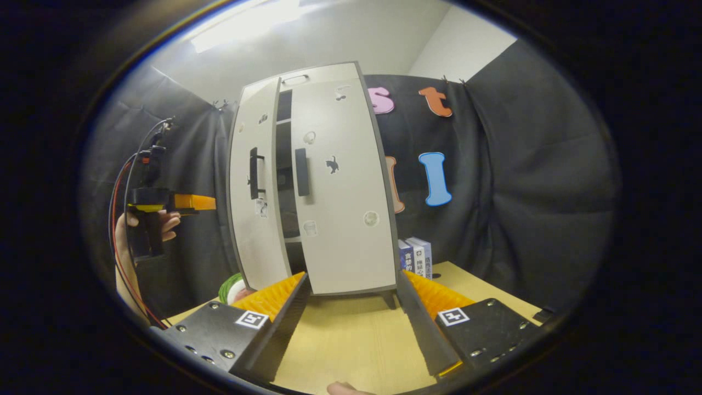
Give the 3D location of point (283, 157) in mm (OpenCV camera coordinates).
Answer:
(-322, -238, 763)

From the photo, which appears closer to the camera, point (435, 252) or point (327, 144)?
point (327, 144)

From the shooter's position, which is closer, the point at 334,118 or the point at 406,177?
the point at 334,118

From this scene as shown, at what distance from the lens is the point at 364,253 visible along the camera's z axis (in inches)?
18.31

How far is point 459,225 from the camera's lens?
853 mm

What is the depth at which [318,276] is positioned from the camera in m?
0.45

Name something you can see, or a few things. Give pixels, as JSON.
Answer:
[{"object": "black pistol-type handle", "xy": [145, 230]}]

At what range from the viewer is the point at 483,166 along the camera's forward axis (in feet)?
2.70

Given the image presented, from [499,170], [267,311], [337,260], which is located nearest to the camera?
[267,311]

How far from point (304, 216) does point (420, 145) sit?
29.06 inches

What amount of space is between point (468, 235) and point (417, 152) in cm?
61.8

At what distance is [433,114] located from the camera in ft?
2.76

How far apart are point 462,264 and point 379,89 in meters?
1.32

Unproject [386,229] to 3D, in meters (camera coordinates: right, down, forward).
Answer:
(0.099, 0.090, 0.483)

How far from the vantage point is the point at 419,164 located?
2.778 feet

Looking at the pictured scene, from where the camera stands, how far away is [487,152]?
2.681 ft

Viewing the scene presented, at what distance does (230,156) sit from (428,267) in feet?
2.62

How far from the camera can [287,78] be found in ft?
1.79
